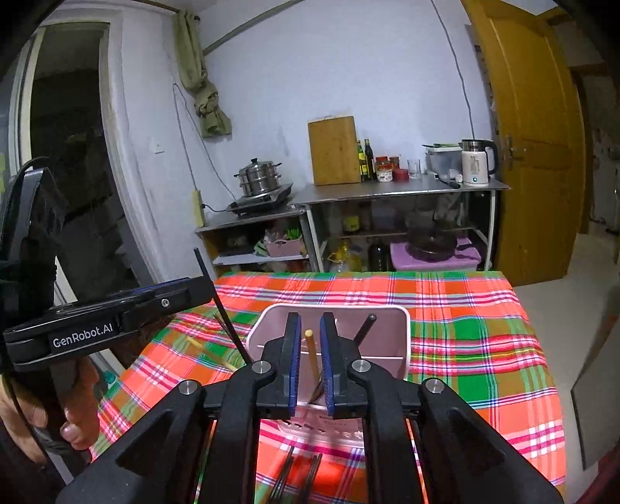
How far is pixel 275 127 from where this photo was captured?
1460 mm

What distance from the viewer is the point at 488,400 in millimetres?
193

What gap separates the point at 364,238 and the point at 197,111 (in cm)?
152.0

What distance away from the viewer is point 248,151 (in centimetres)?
158.3

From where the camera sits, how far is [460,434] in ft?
0.147

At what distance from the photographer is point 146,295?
10.8cm

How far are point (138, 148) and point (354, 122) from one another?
4.315 ft

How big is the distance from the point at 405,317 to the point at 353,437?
14.4cm

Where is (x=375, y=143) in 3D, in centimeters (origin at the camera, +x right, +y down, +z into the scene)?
(42.9, -74.9, 135.9)

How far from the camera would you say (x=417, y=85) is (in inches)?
43.02

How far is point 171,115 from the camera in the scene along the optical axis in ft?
3.667

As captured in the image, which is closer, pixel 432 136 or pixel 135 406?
pixel 135 406

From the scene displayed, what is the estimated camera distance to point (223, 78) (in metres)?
1.319

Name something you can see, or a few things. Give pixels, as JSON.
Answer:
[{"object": "light wooden chopstick", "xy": [310, 349]}]

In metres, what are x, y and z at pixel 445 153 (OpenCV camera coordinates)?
(0.768, -0.599, 1.083)

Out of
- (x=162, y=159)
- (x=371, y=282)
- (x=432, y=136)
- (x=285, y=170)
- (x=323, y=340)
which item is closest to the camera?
(x=323, y=340)

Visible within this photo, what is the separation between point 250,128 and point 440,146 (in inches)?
49.82

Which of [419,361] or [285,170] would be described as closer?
[419,361]
